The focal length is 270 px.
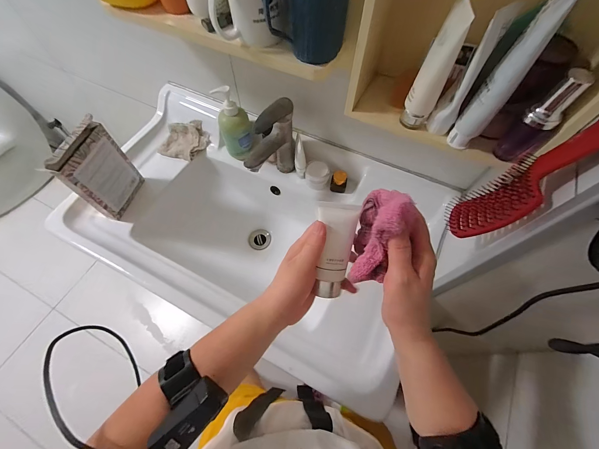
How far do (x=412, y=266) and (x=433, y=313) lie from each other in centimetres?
48.2

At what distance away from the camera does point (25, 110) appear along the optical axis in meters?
1.260

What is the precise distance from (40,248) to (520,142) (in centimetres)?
199.9

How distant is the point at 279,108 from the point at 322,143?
13.6 centimetres

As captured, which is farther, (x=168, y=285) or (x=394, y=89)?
(x=168, y=285)

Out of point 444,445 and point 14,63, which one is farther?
point 14,63

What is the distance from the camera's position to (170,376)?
0.906ft

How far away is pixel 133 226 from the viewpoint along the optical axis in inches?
24.33

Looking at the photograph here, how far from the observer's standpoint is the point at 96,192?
0.540 meters

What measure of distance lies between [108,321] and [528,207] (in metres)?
1.559

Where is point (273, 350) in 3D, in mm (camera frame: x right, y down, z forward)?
(-49, 241, 507)

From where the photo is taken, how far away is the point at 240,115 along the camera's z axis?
0.601 meters

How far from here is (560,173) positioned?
28.5 centimetres

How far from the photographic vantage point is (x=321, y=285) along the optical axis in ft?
1.113

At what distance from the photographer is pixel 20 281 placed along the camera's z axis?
1.375 m

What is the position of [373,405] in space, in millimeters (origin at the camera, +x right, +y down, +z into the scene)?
(138, 339, 499)

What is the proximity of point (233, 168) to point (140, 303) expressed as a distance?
96.3cm

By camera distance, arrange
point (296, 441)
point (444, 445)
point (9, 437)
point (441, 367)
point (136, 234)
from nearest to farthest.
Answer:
point (444, 445) < point (441, 367) < point (296, 441) < point (136, 234) < point (9, 437)

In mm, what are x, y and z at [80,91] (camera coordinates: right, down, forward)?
(-1017, -619, 1235)

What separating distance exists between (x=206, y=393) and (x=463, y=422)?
0.243 metres

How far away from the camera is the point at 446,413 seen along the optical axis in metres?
0.252

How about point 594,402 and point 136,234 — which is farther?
point 136,234

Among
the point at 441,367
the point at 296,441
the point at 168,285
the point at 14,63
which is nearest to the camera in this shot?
the point at 441,367
